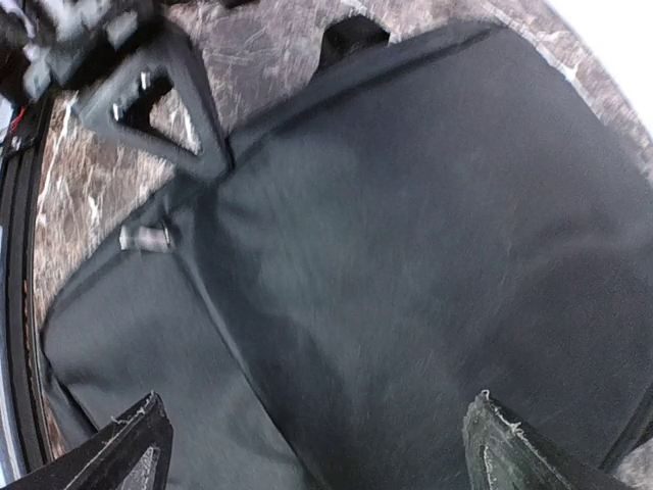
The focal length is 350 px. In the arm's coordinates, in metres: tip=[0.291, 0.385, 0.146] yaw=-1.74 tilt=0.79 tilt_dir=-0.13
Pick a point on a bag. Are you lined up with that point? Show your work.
Bag: pixel (422, 235)
Going straight down, the gripper lands at: (324, 404)
Gap right in the picture ≈ 0.047 m
Gap up in the picture ≈ 0.076 m
Picture right, in the arm's axes = (cos(yaw), sin(yaw)) = (cos(-1.74), sin(-1.74)) = (-0.168, -0.986)
Picture up, in the arm's axes = (-sin(yaw), cos(yaw)) = (0.986, -0.168)
Move = gap right * picture right + gap up * picture up = 0.047 * (-0.168, -0.986) + 0.076 * (0.986, -0.168) = (0.067, -0.059) m
New position = tip + move = (0.291, 0.385) + (0.067, -0.059) = (0.358, 0.326) m
Length of the move = sqrt(0.067^2 + (-0.059)^2) = 0.089 m
Lined up (within 0.02 m)? 0.089 >= 0.02, so no
